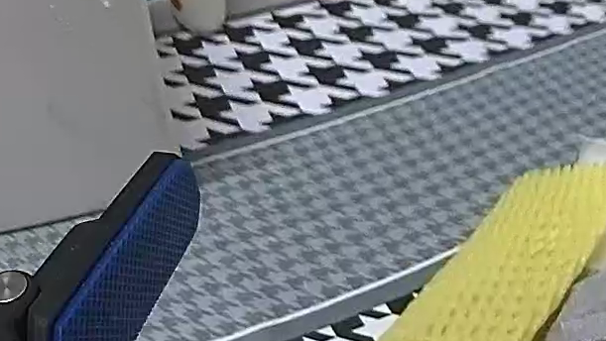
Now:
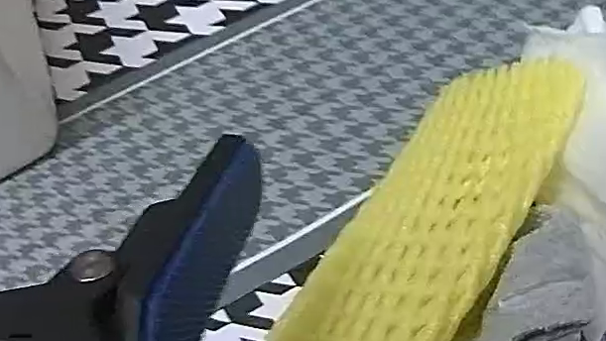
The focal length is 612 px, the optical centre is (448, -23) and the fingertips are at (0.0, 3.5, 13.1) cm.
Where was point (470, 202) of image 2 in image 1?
[544, 255]
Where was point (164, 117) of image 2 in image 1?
[280, 175]
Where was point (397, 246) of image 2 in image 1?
[487, 281]
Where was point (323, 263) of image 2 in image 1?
[420, 295]
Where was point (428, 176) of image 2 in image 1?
[509, 238]
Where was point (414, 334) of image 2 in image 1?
[509, 333]
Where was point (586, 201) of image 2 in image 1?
out of view
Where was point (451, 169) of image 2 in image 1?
[527, 233]
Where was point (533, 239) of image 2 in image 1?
[588, 282]
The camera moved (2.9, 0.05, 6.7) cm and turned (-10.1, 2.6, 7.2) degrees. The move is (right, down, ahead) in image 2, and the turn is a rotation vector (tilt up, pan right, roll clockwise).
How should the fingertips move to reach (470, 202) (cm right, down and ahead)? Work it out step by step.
Same point in image 1: (544, 255)
Lens distortion: too large to triangulate
Estimated depth ≈ 15.1 cm
Right of the camera ≈ 0.6 cm
Down from the camera ≈ 5.8 cm
Offset = (right, down, depth) - fingertips = (0.6, 5.8, 15.1) - (0.0, 3.5, 13.1) = (0.6, 2.3, 2.0) cm
Is that point where the fingertips would close? no
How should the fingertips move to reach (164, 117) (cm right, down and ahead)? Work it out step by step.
Same point in image 1: (280, 175)
Lens distortion: too large to triangulate
Estimated depth ≈ 22.2 cm
Right of the camera ≈ -11.4 cm
Down from the camera ≈ 5.6 cm
Offset = (right, down, depth) - fingertips = (-11.4, 5.6, 22.2) - (0.0, 3.5, 13.1) = (-11.4, 2.1, 9.1) cm
Is that point where the fingertips would close? no
